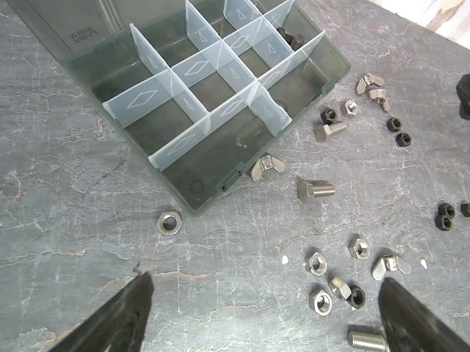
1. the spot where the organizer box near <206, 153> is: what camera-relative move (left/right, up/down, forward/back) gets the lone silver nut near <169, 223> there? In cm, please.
3.2 cm right / 7.3 cm up / 3.4 cm forward
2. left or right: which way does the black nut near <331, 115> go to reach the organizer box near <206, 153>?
left
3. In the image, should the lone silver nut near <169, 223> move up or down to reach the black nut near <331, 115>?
up
